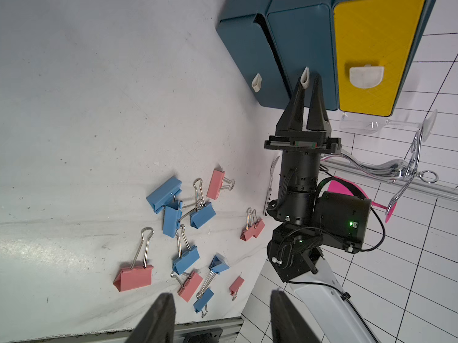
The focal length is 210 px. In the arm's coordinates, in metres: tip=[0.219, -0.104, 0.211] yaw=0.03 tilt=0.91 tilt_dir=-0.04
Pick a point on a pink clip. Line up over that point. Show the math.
Pink clip: at (191, 284)
Spot straight below the gripper: (58, 175)
Error right in the picture ≈ 0.135 m
Error up in the picture ≈ -0.283 m
Picture right, in the arm's axes = (cos(yaw), sin(yaw)) = (cos(0.03), sin(0.03)) = (1.000, 0.030)
Picture up, in the arm's axes = (-sin(yaw), cos(yaw)) = (-0.030, 1.000)
Move = error right × picture right + error up × picture up = 0.135 × (1.000, 0.030) + (-0.283) × (-0.030, 1.000) = (0.143, -0.279) m
Target = tip + move = (0.219, -0.104) + (0.143, -0.279) = (0.362, -0.383) m
Distance to move = √(0.143² + (-0.279)²) = 0.314 m
Lined up before the move (within 0.02 m)? 0.314 ≥ 0.02, so no
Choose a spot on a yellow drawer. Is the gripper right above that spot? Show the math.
Yellow drawer: at (374, 24)
Spot straight below the gripper: (58, 175)
Error right in the picture ≈ 0.252 m
Error up in the picture ≈ 0.118 m
Picture right, in the arm's axes = (cos(yaw), sin(yaw)) = (cos(0.03), sin(0.03)) = (1.000, 0.030)
Picture up, in the arm's axes = (-sin(yaw), cos(yaw)) = (-0.030, 1.000)
Move = error right × picture right + error up × picture up = 0.252 × (1.000, 0.030) + 0.118 × (-0.030, 1.000) = (0.248, 0.126) m
Target = tip + move = (0.219, -0.104) + (0.248, 0.126) = (0.467, 0.022) m
Distance to move = √(0.248² + 0.126²) = 0.278 m
Lined up (within 0.02 m)? 0.278 ≥ 0.02, so no
